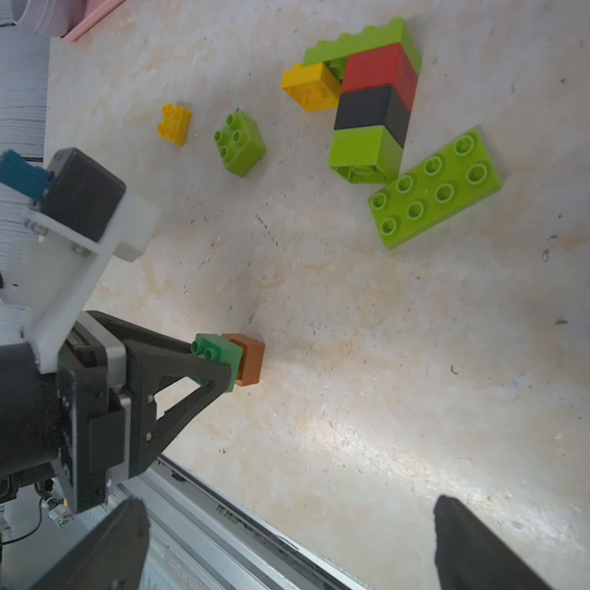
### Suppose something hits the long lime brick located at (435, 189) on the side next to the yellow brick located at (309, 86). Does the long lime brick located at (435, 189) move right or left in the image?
right

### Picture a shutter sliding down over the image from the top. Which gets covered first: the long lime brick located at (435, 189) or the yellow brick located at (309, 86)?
the yellow brick

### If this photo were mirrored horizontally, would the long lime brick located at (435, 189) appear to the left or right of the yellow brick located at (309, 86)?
left

